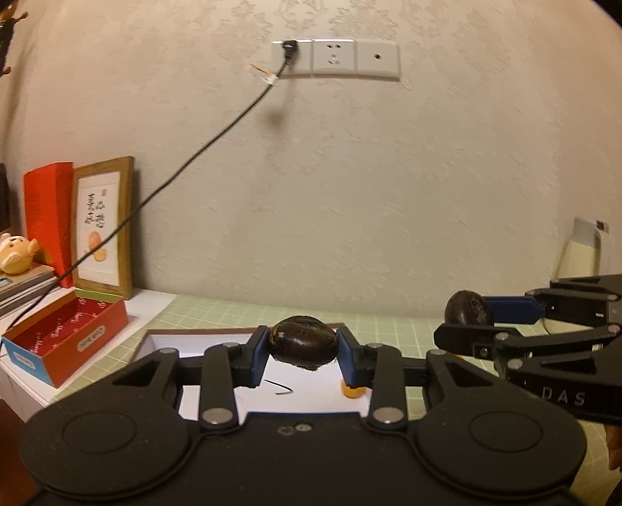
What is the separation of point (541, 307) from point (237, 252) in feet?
1.908

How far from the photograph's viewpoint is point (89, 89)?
0.564 m

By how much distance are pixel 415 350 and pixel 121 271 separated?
674 mm

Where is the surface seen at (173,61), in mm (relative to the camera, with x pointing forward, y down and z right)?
(516, -488, -318)

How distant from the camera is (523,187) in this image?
1.583 feet

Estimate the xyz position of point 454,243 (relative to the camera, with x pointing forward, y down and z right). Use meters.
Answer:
(0.549, -0.042, 0.313)

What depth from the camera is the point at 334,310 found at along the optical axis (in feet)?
2.081

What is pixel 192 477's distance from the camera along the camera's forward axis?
40mm

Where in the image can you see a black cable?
(175,175)

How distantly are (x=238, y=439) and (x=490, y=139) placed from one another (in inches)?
25.56

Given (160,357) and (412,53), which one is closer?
(160,357)

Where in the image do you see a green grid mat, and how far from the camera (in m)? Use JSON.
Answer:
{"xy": [389, 327], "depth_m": 0.548}

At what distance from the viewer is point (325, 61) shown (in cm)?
47.6

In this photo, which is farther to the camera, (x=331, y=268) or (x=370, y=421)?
(x=331, y=268)

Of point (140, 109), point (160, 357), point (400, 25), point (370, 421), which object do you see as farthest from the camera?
point (140, 109)

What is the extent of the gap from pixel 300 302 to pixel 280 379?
0.852ft

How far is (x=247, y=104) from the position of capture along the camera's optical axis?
533 millimetres

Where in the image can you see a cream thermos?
(583, 249)

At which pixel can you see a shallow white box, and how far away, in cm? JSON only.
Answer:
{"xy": [262, 403], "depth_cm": 34.6}

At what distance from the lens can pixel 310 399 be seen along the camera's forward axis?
1.174ft

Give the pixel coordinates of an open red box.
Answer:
[66,335]

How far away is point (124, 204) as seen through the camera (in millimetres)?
577
